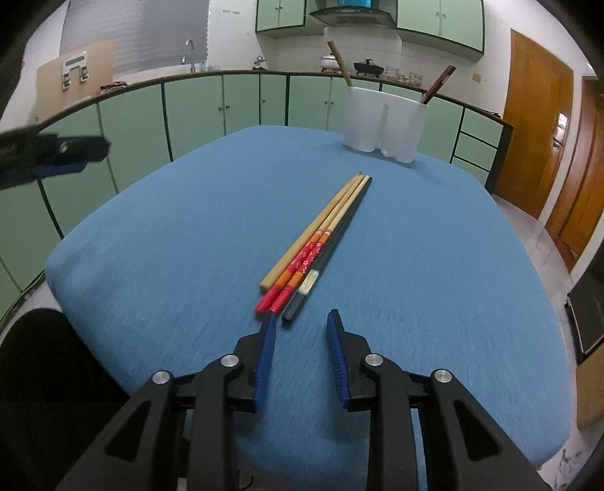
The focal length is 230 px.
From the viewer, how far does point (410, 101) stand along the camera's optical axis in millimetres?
296

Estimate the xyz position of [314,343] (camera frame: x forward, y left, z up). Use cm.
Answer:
(12.0, -0.7, -4.7)

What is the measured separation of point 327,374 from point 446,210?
25.1 cm

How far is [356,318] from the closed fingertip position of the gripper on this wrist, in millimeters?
32

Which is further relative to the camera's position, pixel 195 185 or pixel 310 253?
pixel 195 185

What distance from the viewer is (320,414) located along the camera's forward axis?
0.091 m

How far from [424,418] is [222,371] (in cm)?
7.4

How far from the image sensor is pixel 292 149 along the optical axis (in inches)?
14.73

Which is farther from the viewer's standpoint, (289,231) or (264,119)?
(264,119)

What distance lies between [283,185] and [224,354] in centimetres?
20.1

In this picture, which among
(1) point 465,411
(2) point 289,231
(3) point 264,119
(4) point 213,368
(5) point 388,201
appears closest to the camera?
(1) point 465,411

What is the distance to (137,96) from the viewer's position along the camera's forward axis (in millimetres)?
830

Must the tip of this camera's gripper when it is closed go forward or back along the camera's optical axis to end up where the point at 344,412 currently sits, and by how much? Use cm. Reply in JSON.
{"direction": "back", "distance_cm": 3.7}

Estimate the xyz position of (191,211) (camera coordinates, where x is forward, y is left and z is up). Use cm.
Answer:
(21.2, 11.1, 4.6)

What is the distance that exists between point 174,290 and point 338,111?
7.387ft

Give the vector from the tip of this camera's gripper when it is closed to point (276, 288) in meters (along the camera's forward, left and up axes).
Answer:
(0.010, 0.016, 0.018)

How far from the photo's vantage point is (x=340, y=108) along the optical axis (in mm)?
1836

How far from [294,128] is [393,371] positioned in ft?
1.897

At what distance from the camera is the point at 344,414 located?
0.091 m

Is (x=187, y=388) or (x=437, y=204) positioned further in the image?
(x=437, y=204)

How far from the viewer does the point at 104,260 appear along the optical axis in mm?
154

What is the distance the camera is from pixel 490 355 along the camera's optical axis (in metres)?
0.109

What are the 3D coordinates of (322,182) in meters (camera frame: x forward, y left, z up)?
(0.271, -0.024, 0.091)

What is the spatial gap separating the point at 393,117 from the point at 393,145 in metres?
0.055

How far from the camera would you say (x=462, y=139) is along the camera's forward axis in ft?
4.645

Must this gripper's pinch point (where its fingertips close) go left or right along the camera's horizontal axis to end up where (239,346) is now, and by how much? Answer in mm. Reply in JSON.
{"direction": "left", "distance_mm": 27}

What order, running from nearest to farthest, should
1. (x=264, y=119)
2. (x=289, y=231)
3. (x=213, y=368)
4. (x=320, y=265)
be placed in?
1. (x=213, y=368)
2. (x=320, y=265)
3. (x=289, y=231)
4. (x=264, y=119)
